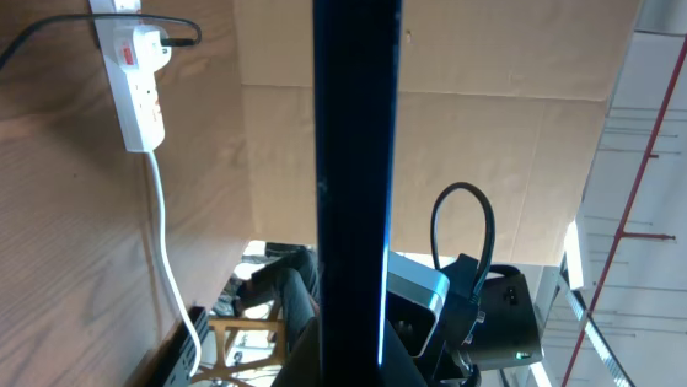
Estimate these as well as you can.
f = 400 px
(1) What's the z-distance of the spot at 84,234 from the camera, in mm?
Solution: 439 millimetres from the camera.
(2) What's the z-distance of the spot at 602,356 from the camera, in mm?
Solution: 3273 millimetres from the camera.
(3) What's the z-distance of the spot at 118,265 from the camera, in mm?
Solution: 502 millimetres from the camera.
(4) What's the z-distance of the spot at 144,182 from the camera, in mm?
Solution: 548 millimetres from the camera.
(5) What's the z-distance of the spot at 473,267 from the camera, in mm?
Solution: 282 millimetres from the camera.
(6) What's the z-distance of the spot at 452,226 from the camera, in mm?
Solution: 971 millimetres from the camera.
